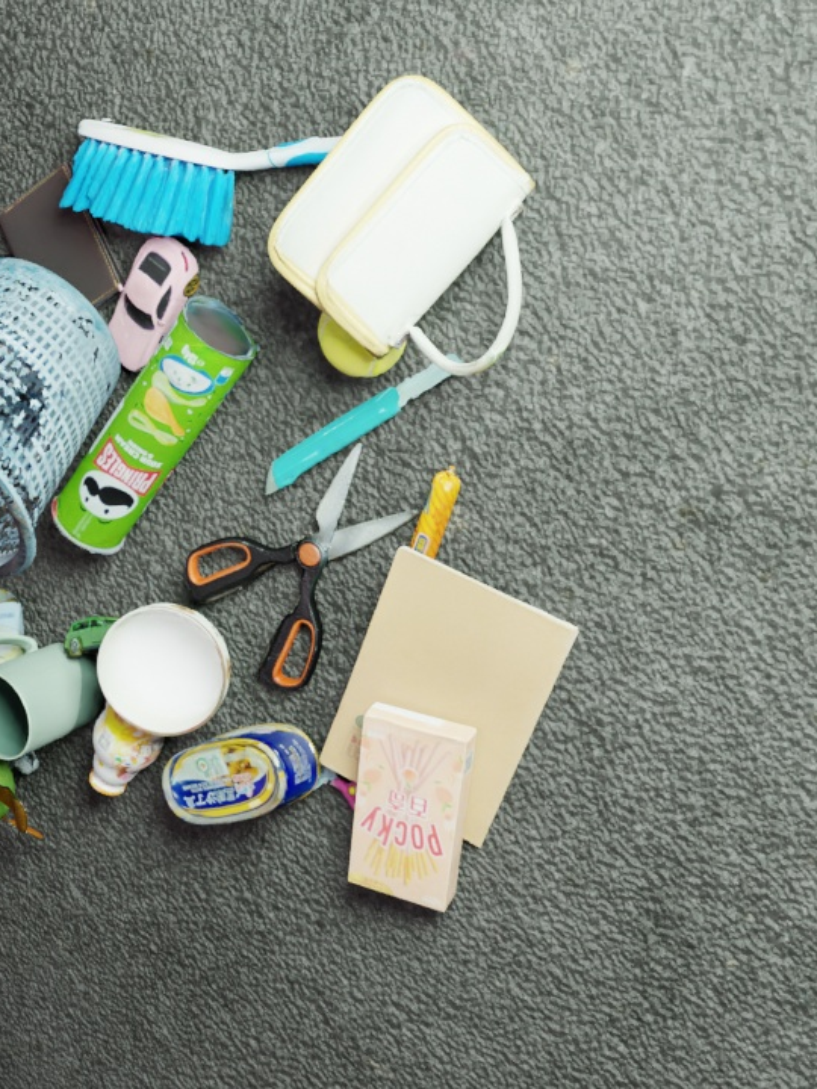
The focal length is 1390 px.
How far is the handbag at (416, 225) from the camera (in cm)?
94.5
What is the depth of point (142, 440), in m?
1.11
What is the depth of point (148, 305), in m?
1.12
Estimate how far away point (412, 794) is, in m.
1.08
